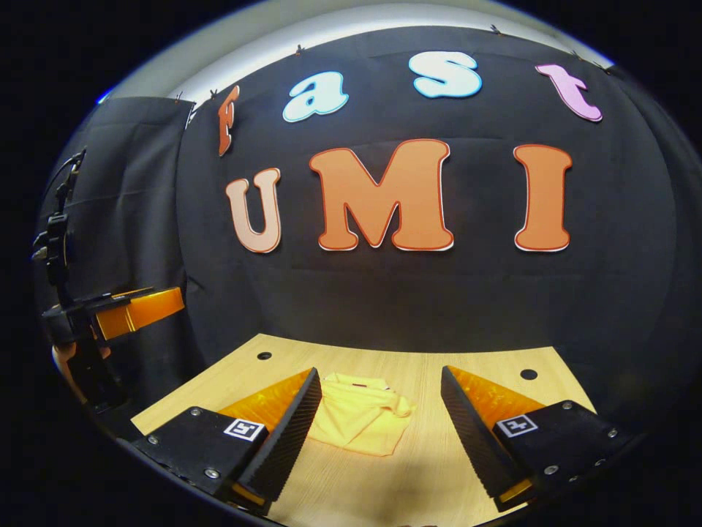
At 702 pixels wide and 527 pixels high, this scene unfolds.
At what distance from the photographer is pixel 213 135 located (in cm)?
67.2

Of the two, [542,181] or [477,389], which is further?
[542,181]

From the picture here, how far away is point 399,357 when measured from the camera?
0.70m

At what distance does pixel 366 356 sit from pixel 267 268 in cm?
48.3

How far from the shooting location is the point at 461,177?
0.49m

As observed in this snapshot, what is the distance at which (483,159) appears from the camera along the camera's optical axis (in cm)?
45.3

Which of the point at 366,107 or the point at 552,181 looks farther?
the point at 366,107

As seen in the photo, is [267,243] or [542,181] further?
[267,243]

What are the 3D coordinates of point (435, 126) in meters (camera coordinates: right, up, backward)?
(0.200, 0.396, -0.471)

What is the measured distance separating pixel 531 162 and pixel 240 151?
2.974 ft

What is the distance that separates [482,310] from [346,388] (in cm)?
44.8

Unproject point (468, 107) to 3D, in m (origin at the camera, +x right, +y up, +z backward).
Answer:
(0.284, 0.463, -0.418)

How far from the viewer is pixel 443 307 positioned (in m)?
0.62

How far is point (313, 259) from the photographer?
0.72m

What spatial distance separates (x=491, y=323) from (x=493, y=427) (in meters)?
0.63

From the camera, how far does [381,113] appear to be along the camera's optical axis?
1.666 ft

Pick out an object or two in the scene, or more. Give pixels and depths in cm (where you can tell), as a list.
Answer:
- wooden worktop (417, 468)
- shirt (360, 421): 41.6 cm

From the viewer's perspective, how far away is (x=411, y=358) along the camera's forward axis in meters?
0.68
